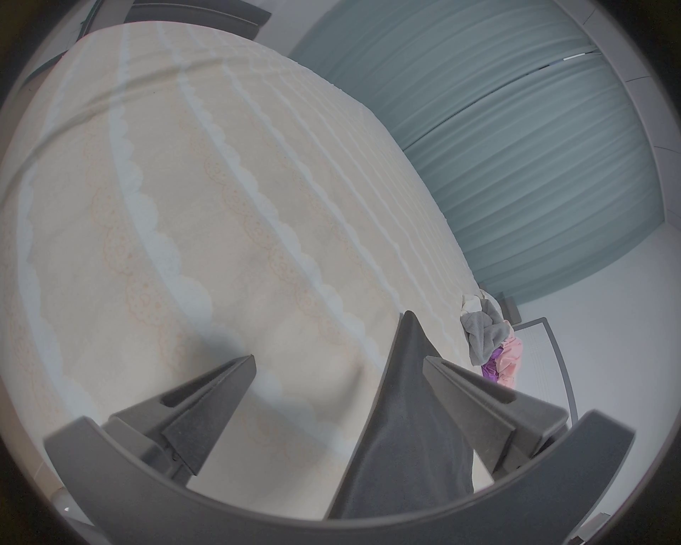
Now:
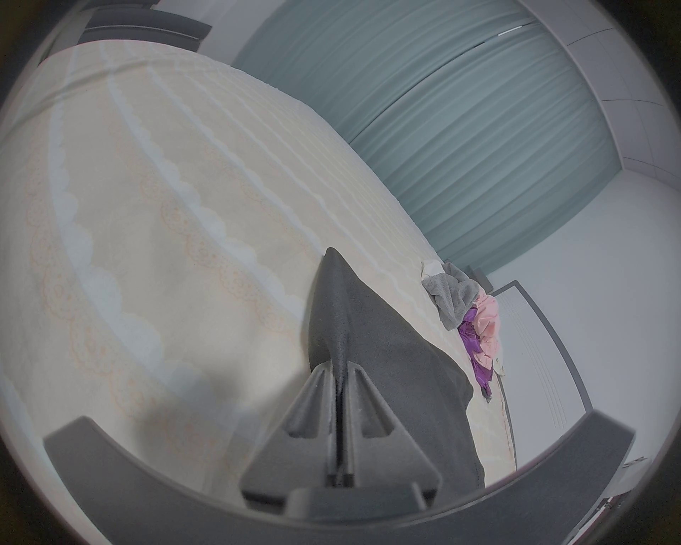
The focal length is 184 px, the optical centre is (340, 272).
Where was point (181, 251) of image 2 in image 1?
[318, 335]
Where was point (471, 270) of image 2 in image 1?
[504, 298]
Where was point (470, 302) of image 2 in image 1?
[498, 343]
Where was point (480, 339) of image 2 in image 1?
[498, 375]
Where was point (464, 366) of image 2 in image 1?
hidden
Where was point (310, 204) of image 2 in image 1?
[391, 256]
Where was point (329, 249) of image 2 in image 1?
[408, 312]
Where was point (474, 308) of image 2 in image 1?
[500, 347]
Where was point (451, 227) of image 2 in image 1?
[492, 251]
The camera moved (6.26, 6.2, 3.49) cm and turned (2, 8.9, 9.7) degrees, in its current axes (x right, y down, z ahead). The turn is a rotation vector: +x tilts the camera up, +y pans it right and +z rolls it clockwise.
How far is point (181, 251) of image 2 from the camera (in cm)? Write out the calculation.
In image 1: (318, 335)
Lens distortion: too large to triangulate
Estimated depth ≈ 8.2 cm
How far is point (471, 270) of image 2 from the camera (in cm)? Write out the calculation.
In image 1: (504, 298)
Lens distortion: too large to triangulate
Estimated depth ≈ 149.5 cm
